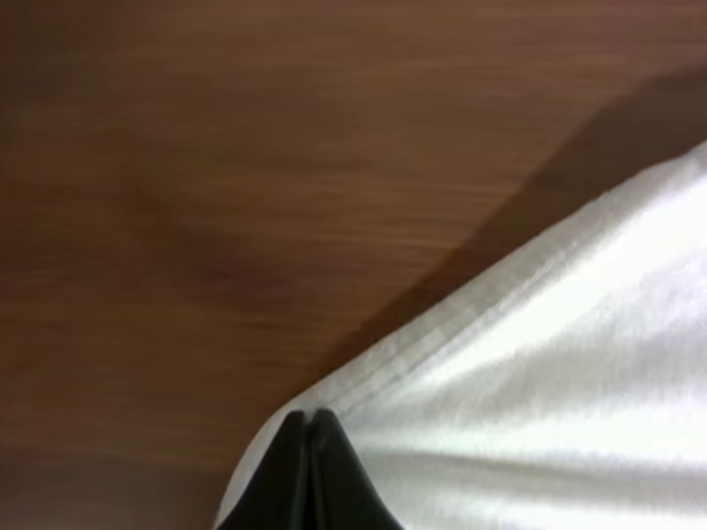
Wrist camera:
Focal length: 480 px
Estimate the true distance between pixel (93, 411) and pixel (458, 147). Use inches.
approximately 3.9 inches
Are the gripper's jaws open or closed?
Closed
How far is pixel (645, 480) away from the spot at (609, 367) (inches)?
approximately 0.9 inches
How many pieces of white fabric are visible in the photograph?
One
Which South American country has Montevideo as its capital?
Uruguay
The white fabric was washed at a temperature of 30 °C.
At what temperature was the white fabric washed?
30 °C
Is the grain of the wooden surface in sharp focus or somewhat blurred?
Somewhat blurred
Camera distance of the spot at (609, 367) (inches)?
approximately 3.9 inches
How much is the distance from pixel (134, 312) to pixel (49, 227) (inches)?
approximately 1.1 inches
